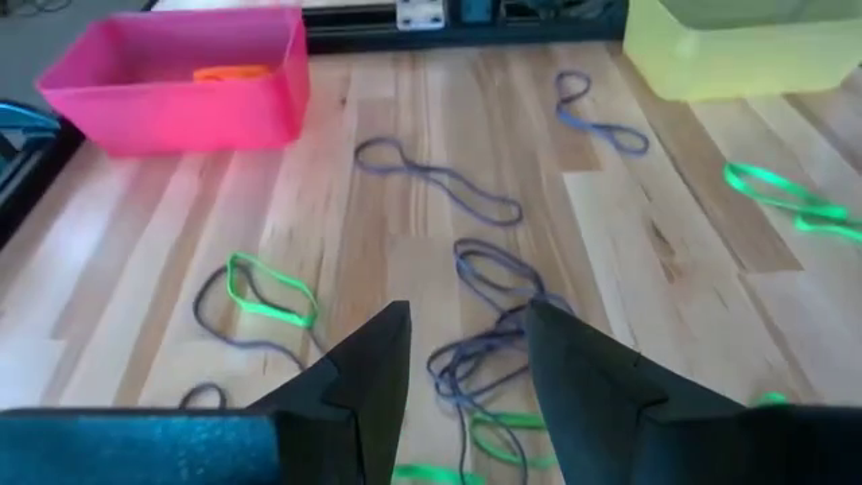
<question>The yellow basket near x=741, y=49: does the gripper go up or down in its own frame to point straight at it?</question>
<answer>Up</answer>
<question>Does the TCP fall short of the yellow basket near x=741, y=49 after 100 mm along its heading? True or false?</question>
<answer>True</answer>
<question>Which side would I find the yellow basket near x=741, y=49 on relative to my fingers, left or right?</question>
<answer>Right</answer>
